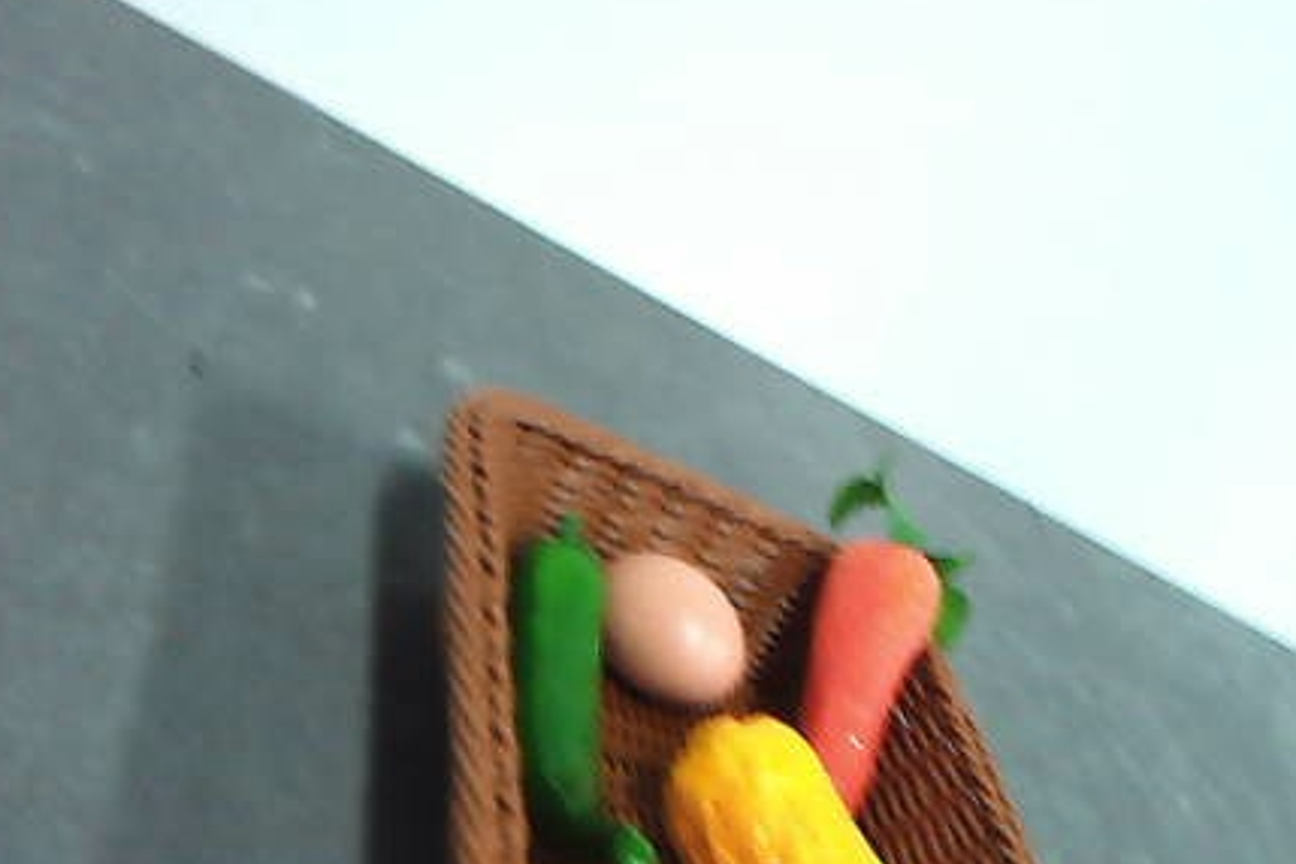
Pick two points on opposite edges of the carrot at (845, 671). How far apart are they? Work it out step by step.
True span ≈ 3.4 cm
Endpoints: (807, 664), (906, 682)
Span in pixels = √((906 − 807)² + (682 − 664)²) = 101 px
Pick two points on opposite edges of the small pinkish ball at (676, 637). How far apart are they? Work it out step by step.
True span ≈ 4.8 cm
Endpoints: (676, 557), (676, 705)
Span in pixels = 705 − 557 = 148 px
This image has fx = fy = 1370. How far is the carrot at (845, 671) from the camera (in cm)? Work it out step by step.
Depth = focal length × true span ÷ span in pixels = 1370 × 3.4 ÷ 101 = 46.1 cm
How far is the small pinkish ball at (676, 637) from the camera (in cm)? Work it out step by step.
Depth = focal length × true span ÷ span in pixels = 1370 × 4.8 ÷ 148 = 44.4 cm
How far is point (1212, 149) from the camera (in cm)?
80.8
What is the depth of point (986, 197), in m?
0.797
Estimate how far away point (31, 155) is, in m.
0.495
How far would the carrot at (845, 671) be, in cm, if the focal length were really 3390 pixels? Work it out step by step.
Depth = focal length × true span ÷ span in pixels = 3390 × 3.4 ÷ 101 = 114.1 cm
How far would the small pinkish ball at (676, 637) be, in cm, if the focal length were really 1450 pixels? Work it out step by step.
Depth = focal length × true span ÷ span in pixels = 1450 × 4.8 ÷ 148 = 47.0 cm
